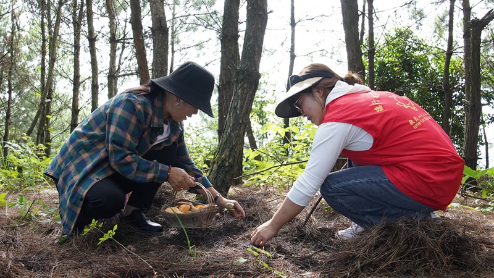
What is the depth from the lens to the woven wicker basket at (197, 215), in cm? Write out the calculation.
Edges: (167, 224), (211, 193)
Real size across the view ≈ 34.6 cm
Size in the image = √((211 − 167)² + (224 − 193)²) = 54 px
Focal length ≈ 360 px
Distance from the camera = focal length × real size ÷ size in the image = 360 × 34.6 ÷ 54 = 230.7 cm
